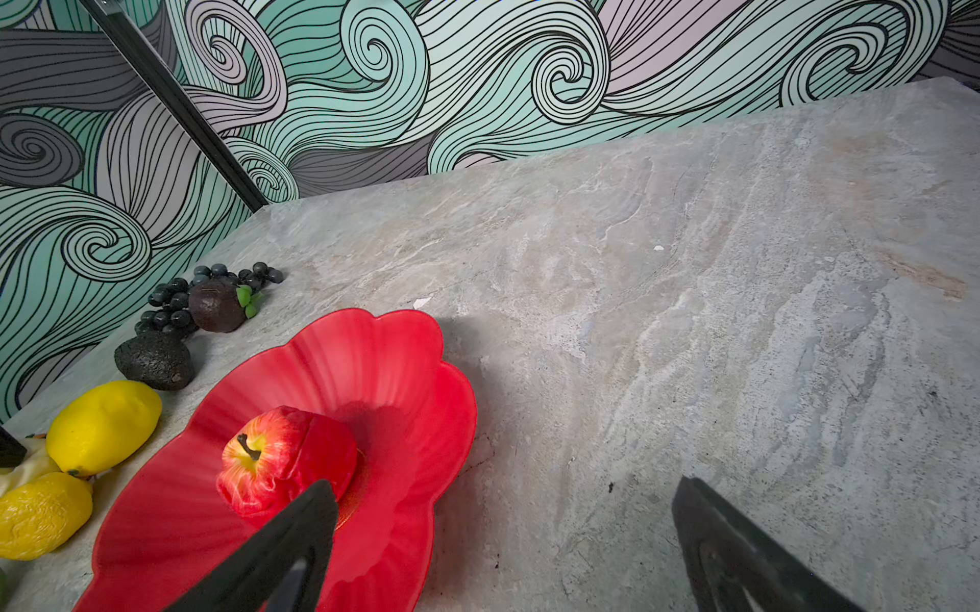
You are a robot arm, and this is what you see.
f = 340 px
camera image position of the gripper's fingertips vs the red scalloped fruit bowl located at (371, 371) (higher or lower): lower
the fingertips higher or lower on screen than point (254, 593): higher
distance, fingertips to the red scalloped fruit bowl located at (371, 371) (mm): 231
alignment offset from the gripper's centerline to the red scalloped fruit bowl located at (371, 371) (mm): left: 110 and down: 97
